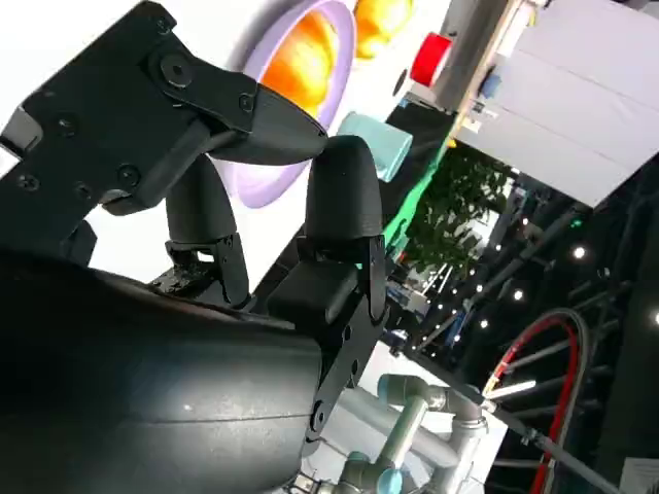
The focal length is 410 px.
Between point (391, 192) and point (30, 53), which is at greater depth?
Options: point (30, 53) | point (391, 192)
point (391, 192)
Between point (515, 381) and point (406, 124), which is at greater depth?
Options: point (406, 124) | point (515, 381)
point (515, 381)
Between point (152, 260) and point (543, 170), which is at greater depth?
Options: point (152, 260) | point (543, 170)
point (543, 170)
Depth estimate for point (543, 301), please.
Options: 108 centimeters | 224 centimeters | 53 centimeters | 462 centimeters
462 centimeters
